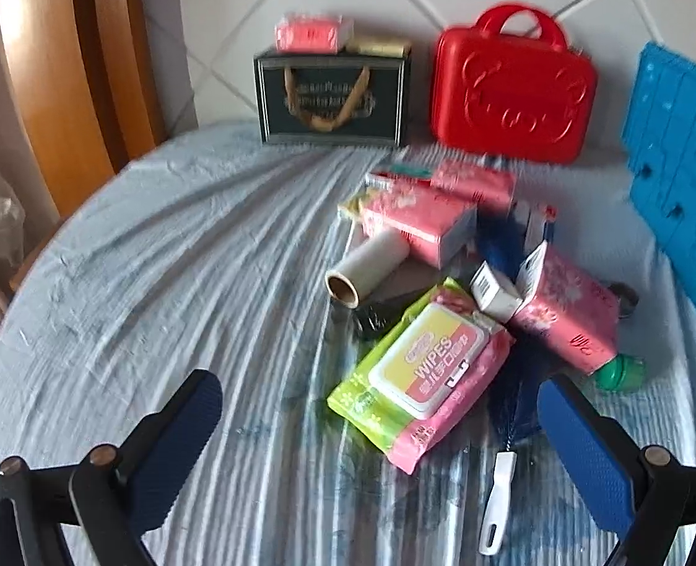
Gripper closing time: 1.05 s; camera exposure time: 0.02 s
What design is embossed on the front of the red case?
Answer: The front of the red case bears an embossed bear face.
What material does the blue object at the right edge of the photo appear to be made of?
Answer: Plastic
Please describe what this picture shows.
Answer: The picture shows a robotic gripper's view of a cloth-covered table holding a pile of items, including a packet of wipes, pink floral packages and a roll, with a dark gift box and a red case standing behind them.
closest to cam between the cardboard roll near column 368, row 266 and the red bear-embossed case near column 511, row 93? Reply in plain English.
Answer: The cardboard roll, I think.
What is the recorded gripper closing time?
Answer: The recorded gripper closing time is 1.05 s.
